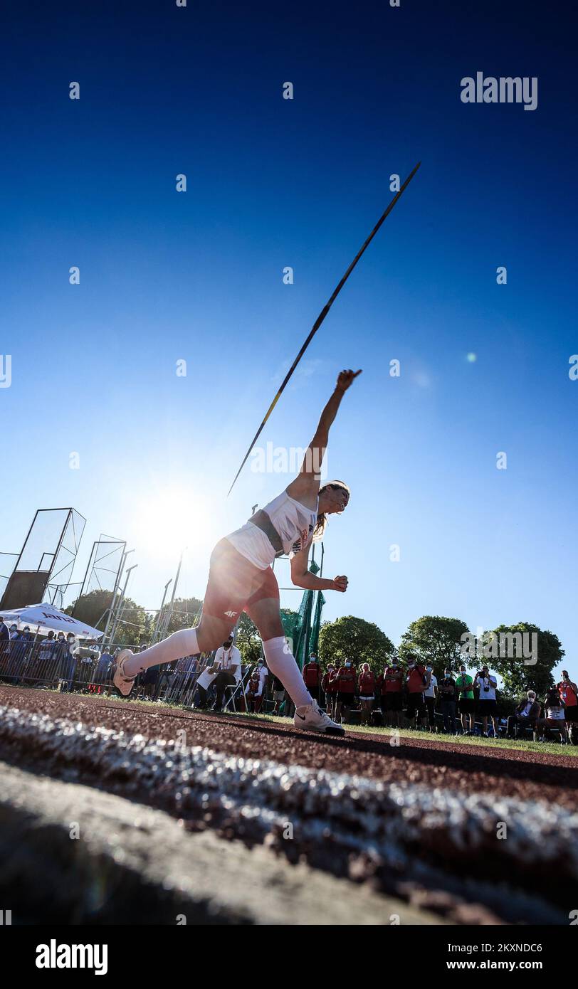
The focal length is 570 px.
What gripper opening do I need for the white knee-high sock at pixel <164, 651>, in m? Tell me briefly. 0.11 m
How long would the person in white shirt at pixel <259, 580> be if I held it up to a ruler, in m? Tell me briefly. Somewhere around 1.91 m.
